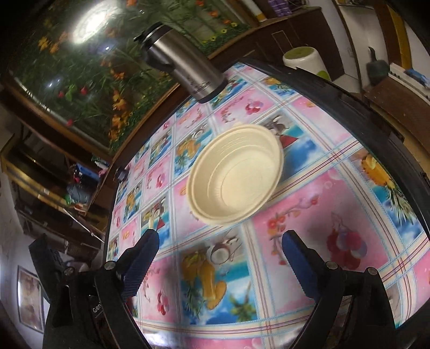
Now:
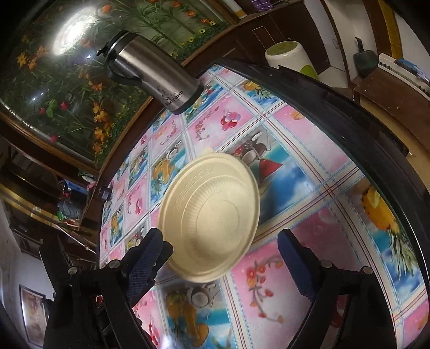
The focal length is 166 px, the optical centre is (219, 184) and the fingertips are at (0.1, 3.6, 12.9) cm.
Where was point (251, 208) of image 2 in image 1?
[274, 167]
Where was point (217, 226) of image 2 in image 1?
[241, 185]
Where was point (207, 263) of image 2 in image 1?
[232, 213]
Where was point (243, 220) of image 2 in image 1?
[266, 178]
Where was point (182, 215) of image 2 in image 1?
[209, 180]
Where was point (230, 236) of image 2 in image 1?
[254, 191]
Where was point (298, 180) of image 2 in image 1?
[311, 149]
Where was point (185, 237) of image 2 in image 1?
[211, 197]
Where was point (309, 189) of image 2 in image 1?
[319, 155]
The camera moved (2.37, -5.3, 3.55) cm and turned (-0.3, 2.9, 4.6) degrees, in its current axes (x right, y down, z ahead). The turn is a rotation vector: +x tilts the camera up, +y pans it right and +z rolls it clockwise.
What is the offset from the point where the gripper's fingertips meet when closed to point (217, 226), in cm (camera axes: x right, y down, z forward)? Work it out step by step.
Same point in image 1: (241, 185)
Lens distortion: small
Corrected for the turn = (241, 185) rotated by (0.3, -2.9, -4.6) degrees = (232, 183)
Parallax in y = 183 − 226 = -43 px
Pixels from centre = 183 − 184 = -1 px
Depth = (focal length × move down − pixels from centre × move ahead) / parallax = (166 × (-5.3) − (-1) × 3.55) / (-43) = (-879.8 − (-3.55)) / (-43) = -876.25 / (-43) = 20.4 cm
Right of the camera = (x − centre x) × depth / focal length = (217 − 219) × 20.4 / 166 = -0.2 cm
Down from the camera = (y − centre y) × depth / focal length = (226 − 184) × 20.4 / 166 = 5.2 cm
Offset = (right, down, depth) − fingertips = (-0.2, 5.2, 20.4) − (0.1, 3.6, 12.9) = (-0.3, 1.6, 7.5) cm
Between the fingers? no
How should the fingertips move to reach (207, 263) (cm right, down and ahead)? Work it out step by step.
Same point in image 1: (232, 213)
Lens distortion: too large to triangulate
Estimated depth ≈ 17.9 cm
Right of the camera ≈ -1.4 cm
Down from the camera ≈ 9.2 cm
Offset = (right, down, depth) − fingertips = (-1.4, 9.2, 17.9) − (0.1, 3.6, 12.9) = (-1.5, 5.6, 5.0) cm
Between the fingers? no
